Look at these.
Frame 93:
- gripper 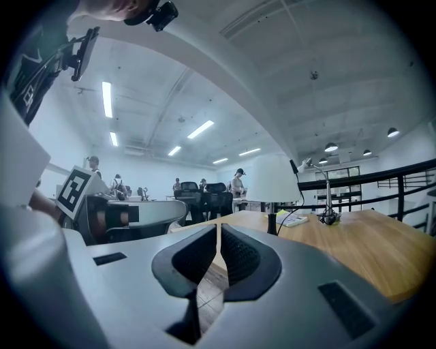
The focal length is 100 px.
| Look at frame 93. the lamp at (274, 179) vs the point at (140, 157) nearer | The lamp at (274, 179) |
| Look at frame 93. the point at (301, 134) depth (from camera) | 13.5 ft |
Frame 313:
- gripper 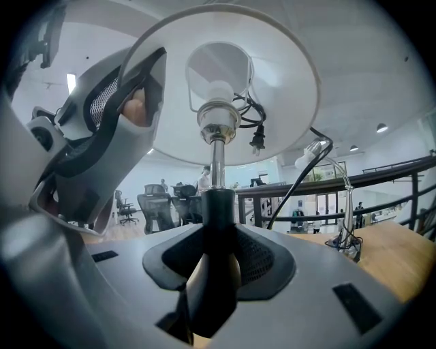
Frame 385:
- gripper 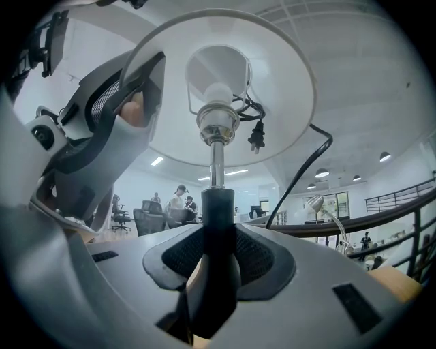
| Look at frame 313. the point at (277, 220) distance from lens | 2.2 ft |
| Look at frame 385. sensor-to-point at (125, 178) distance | 13.1 ft |
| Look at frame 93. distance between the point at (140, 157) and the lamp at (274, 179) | 20.5 ft |
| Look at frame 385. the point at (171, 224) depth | 3.8 ft |
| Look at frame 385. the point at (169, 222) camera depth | 3.9 ft |
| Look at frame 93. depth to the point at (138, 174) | 14.9 ft |
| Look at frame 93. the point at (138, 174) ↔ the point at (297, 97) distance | 24.2 ft |
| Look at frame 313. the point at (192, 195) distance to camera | 3.8 ft |
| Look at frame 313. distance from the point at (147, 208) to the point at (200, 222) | 2.5 ft |
